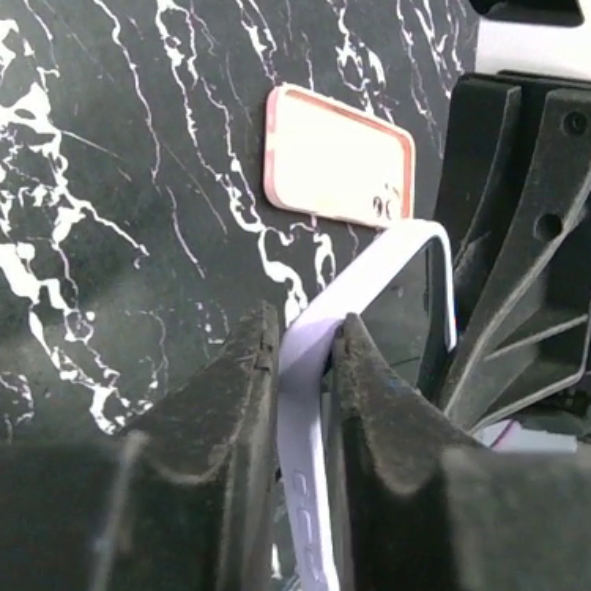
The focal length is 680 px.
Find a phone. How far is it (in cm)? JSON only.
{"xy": [339, 156], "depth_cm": 45.9}
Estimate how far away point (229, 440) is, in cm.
7.8
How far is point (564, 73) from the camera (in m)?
0.227
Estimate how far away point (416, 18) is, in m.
0.554
